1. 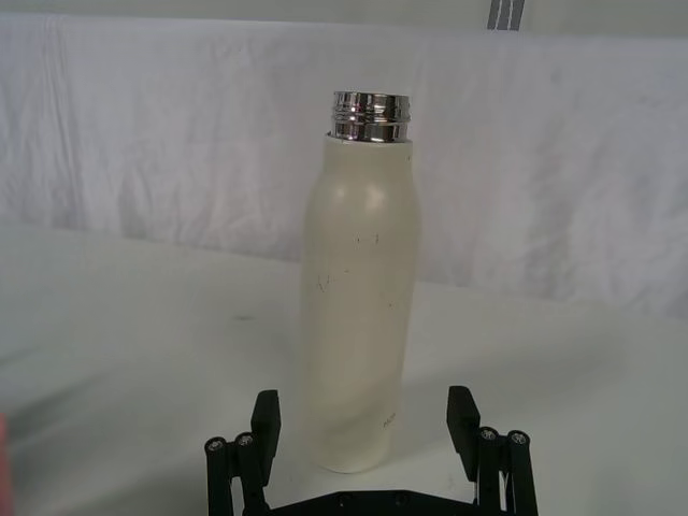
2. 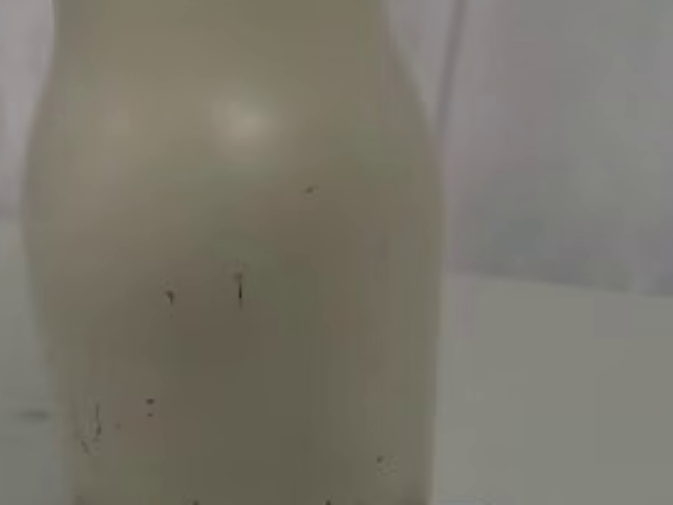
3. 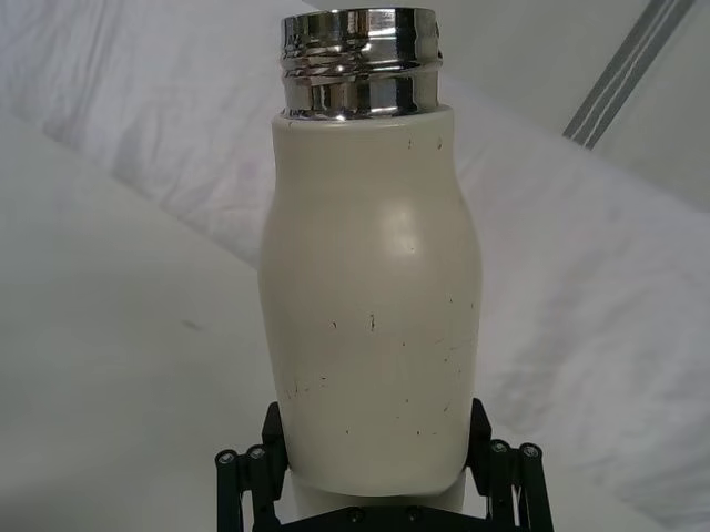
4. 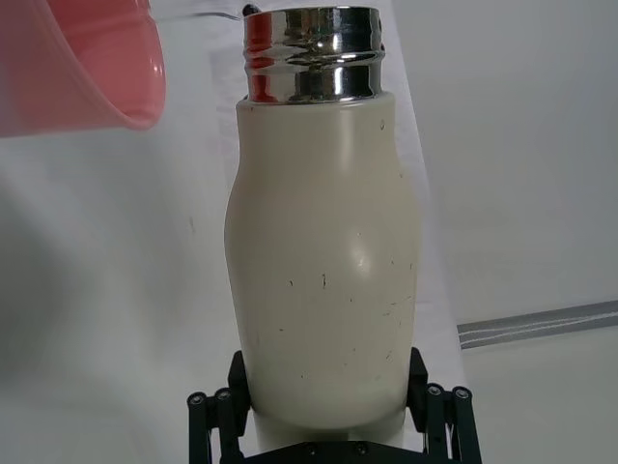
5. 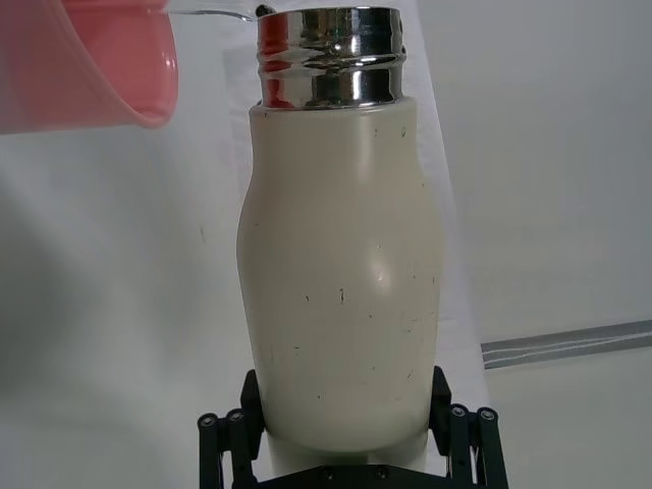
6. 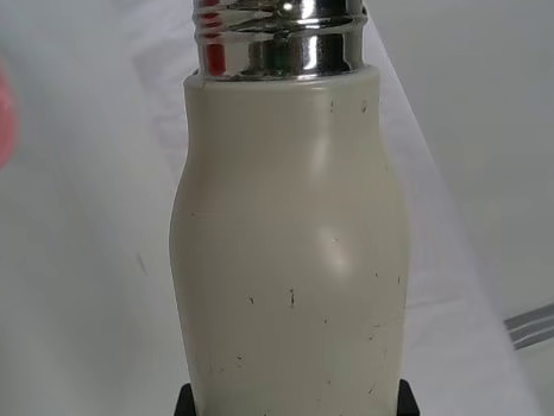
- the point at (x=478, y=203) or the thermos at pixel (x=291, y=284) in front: the thermos at pixel (x=291, y=284)
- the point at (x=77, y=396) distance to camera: 24.9cm
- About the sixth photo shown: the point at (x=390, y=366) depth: 13.7cm
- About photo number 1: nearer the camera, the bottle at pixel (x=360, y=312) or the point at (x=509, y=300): the bottle at pixel (x=360, y=312)
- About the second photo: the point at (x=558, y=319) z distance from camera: 45.5cm
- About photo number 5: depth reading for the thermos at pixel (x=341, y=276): 11.5cm
